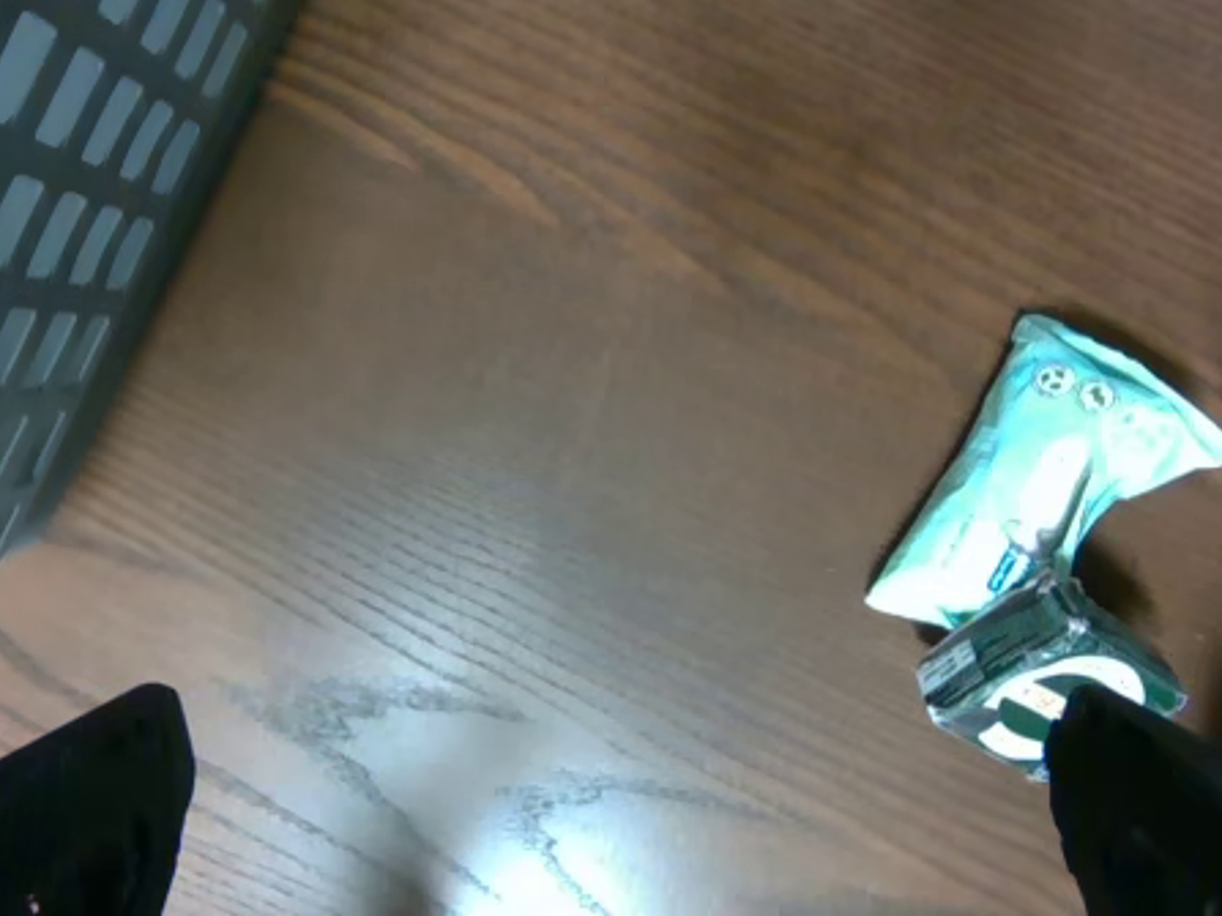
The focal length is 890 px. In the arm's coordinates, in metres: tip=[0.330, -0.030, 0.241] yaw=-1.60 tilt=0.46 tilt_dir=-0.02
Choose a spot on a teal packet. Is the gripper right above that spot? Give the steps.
Teal packet: pixel (1086, 436)
Spot straight below the gripper: (607, 517)
Offset right in the image ≈ 0.168 m
Offset up in the image ≈ 0.034 m
Image right, in the arm's axes = (cos(yaw), sin(yaw)) = (cos(-1.60), sin(-1.60)) = (-0.029, -1.000)
Image up, in the arm's axes = (-sin(yaw), cos(yaw)) = (1.000, -0.029)
Move = offset right × image right + offset up × image up = 0.168 × (-0.029, -1.000) + 0.034 × (1.000, -0.029) = (0.029, -0.169) m
Goal = tip + move = (0.330, -0.030) + (0.029, -0.169) = (0.359, -0.199) m
Length of the move = √(0.029² + (-0.169)²) = 0.171 m
Lined up (within 0.02 m)? 0.171 ≥ 0.02, so no
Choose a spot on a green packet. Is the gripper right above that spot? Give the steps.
Green packet: pixel (1045, 643)
Spot straight below the gripper: (607, 517)
Offset right in the image ≈ 0.144 m
Offset up in the image ≈ -0.034 m
Image right, in the arm's axes = (cos(yaw), sin(yaw)) = (cos(-1.60), sin(-1.60)) = (-0.029, -1.000)
Image up, in the arm's axes = (-sin(yaw), cos(yaw)) = (1.000, -0.029)
Move = offset right × image right + offset up × image up = 0.144 × (-0.029, -1.000) + (-0.034) × (1.000, -0.029) = (-0.038, -0.143) m
Goal = tip + move = (0.330, -0.030) + (-0.038, -0.143) = (0.292, -0.173) m
Length of the move = √((-0.038)² + (-0.143)²) = 0.148 m
Lined up (within 0.02 m)? 0.148 ≥ 0.02, so no
